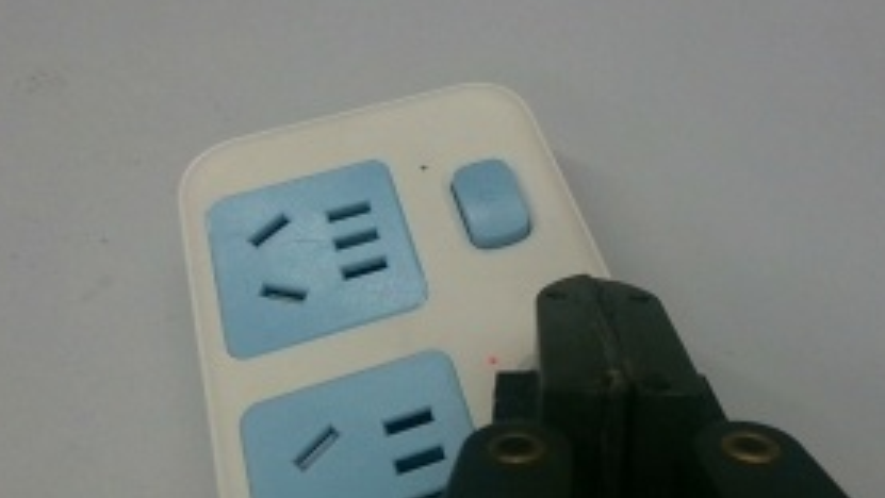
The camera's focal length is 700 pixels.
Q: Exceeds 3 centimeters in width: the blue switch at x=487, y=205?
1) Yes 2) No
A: 2
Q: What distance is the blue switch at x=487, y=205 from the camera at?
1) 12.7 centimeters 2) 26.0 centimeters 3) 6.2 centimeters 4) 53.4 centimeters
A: 1
